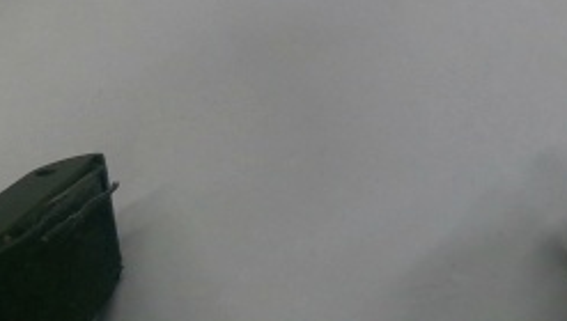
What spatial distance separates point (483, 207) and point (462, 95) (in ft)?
0.093

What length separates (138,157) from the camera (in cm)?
11.1

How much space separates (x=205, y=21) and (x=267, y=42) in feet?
0.055

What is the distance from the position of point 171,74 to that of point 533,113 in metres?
0.085

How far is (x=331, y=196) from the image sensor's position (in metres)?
0.105

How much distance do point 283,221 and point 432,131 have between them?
0.130ft

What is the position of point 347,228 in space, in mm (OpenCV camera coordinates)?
(13, 14, 102)

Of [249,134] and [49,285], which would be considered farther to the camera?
[249,134]

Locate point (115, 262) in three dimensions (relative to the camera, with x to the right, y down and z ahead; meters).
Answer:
(-0.032, 0.020, 0.098)

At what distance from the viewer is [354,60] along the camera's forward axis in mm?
121

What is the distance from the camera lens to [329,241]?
0.100 metres

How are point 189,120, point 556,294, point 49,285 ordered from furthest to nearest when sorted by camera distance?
1. point 189,120
2. point 556,294
3. point 49,285

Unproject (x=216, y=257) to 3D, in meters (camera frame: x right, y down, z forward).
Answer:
(-0.013, 0.020, 0.100)

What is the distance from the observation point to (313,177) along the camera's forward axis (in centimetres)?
10.7

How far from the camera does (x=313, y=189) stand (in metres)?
0.106

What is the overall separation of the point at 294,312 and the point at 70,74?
0.076 metres

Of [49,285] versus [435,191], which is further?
[435,191]

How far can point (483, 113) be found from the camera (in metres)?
0.113

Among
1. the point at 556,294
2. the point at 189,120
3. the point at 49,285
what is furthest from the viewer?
the point at 189,120

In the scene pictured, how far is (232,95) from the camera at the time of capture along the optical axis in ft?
0.384

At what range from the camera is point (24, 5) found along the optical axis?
0.131 m

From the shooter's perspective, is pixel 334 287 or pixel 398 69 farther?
pixel 398 69

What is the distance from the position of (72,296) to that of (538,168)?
3.74 inches
